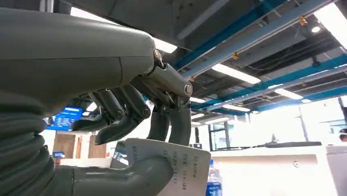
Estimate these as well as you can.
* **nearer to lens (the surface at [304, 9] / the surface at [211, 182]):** The surface at [211, 182]
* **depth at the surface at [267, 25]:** 2.37 m
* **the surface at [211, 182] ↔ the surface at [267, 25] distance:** 2.54 m
